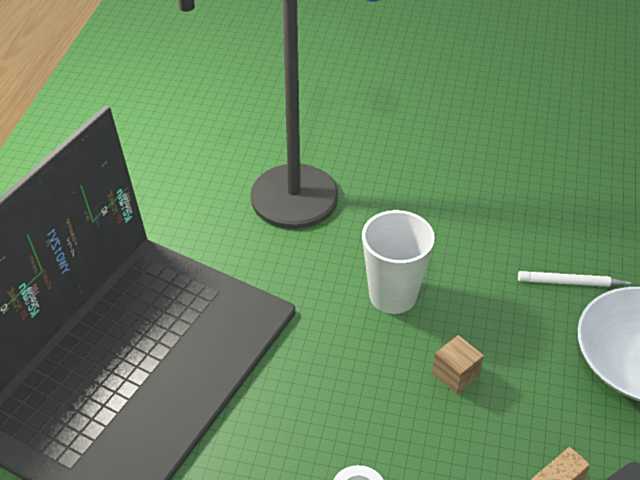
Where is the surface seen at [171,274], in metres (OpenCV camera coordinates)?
(-0.173, 0.040, 1.133)

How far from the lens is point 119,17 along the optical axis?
1.518 meters

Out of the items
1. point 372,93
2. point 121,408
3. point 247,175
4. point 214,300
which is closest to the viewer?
point 121,408

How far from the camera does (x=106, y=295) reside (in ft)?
3.643

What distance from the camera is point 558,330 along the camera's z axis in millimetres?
1093

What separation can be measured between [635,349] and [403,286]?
0.870 ft

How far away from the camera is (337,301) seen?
3.680ft

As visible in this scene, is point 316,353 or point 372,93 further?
point 372,93

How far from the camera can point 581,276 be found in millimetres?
1133

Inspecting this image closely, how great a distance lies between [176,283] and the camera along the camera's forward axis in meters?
1.123

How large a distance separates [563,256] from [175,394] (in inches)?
19.34

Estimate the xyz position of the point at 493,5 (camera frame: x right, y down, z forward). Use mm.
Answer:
(275, -372, 1542)

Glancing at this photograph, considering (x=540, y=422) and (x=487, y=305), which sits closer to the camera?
(x=540, y=422)

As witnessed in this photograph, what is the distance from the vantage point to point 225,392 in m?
1.020

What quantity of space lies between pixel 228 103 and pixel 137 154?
15.8 cm

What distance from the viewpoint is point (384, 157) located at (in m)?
1.293

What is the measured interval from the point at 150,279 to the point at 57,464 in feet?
0.821
